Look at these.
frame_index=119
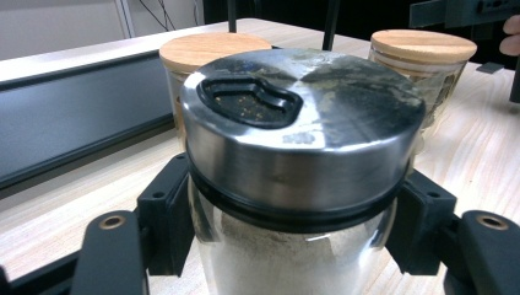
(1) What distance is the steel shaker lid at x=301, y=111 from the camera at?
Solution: 6.6 centimetres
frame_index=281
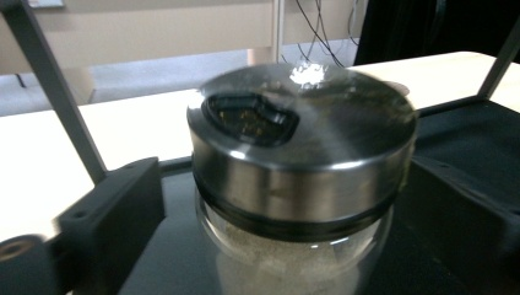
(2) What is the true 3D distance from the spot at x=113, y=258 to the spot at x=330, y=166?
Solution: 6.3 centimetres
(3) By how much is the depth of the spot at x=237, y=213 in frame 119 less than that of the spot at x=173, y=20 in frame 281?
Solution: 137.8 centimetres
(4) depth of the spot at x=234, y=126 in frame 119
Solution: 6.1 centimetres
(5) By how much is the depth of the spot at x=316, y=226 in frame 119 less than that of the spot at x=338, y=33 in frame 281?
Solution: 160.8 centimetres
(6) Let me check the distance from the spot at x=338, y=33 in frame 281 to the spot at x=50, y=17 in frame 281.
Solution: 158.0 centimetres
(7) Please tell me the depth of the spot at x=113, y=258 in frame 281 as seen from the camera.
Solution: 7.0 centimetres
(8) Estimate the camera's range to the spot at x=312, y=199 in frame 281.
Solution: 7.7 centimetres
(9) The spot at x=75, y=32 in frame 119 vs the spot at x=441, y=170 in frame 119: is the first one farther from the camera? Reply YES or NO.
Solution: YES
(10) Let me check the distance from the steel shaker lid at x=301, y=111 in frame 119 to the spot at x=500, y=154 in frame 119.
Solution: 29.9 centimetres
